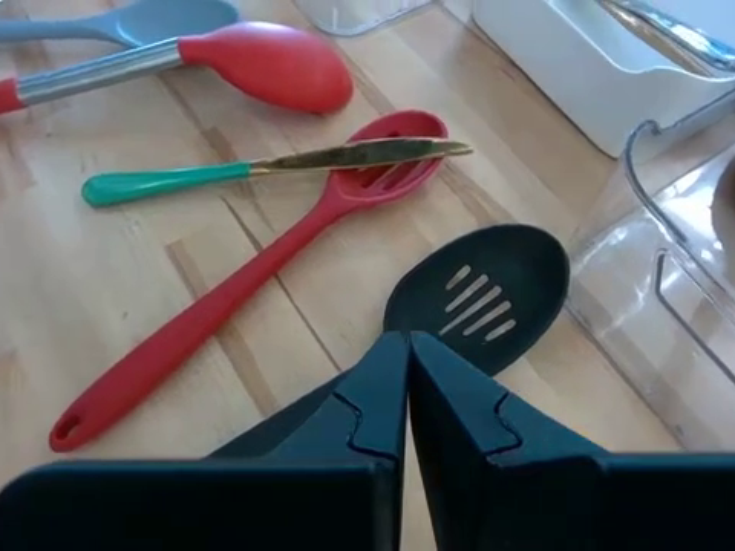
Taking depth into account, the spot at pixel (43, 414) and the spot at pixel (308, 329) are 13 cm apart.
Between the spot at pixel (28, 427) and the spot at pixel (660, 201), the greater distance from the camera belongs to the spot at pixel (660, 201).
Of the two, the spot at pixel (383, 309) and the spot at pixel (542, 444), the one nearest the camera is the spot at pixel (542, 444).
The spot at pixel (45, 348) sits 25 cm from the camera.
